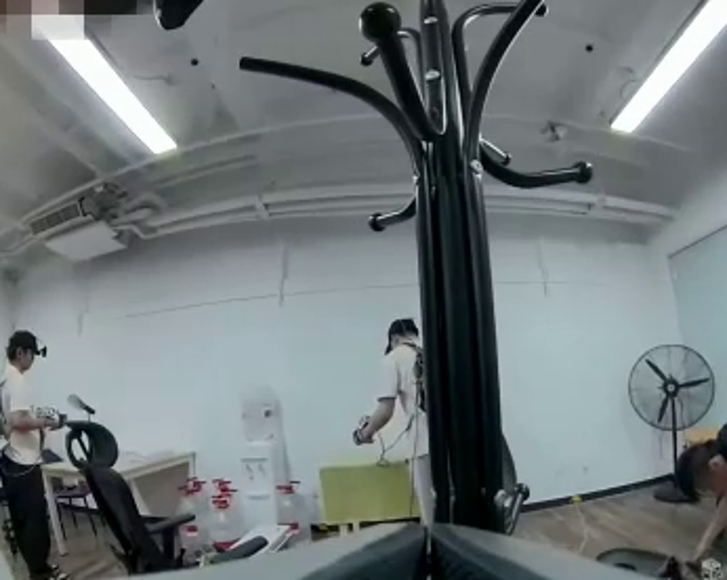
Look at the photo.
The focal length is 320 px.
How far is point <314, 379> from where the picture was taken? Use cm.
274.2 centimeters.
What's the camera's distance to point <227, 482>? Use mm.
2505 millimeters.
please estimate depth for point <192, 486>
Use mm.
2478 millimeters.
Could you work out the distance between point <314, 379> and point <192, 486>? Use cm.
154.4 centimeters.
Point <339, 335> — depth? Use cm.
284.1 centimeters.
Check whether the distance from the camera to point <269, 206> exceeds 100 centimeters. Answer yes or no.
Yes.
